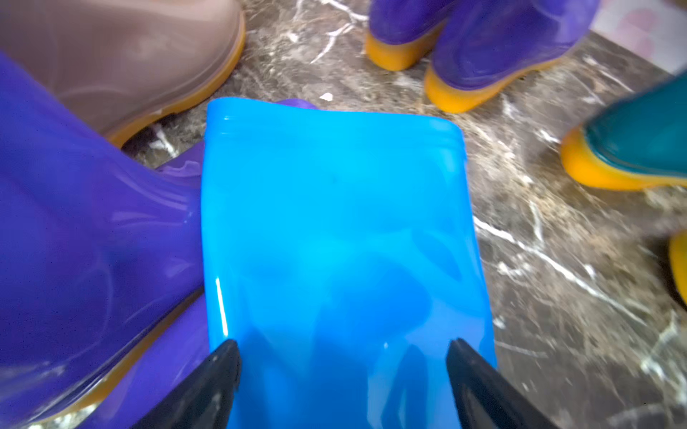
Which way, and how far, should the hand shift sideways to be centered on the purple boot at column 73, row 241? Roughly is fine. left: 9 cm
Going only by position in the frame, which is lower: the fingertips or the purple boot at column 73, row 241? the fingertips
